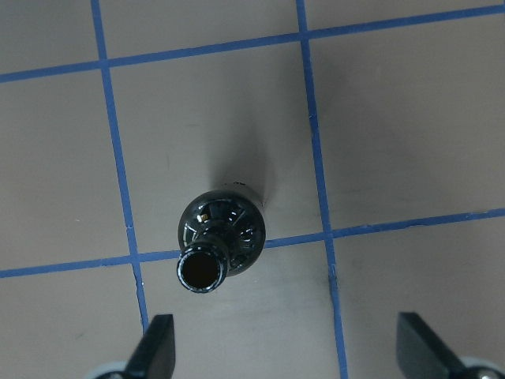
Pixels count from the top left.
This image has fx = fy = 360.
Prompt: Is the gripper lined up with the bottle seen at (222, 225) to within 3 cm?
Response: no

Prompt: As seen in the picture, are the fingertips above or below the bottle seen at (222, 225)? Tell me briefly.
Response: In the picture, the fingertips are below the bottle seen at (222, 225).

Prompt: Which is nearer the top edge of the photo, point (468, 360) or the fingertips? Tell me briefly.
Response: The fingertips are closer to the top edge than point (468, 360).

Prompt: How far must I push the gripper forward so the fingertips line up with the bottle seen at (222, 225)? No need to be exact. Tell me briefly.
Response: It's 11 cm.

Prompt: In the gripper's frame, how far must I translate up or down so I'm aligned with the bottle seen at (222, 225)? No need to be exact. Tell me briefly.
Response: Shift 2 cm up.

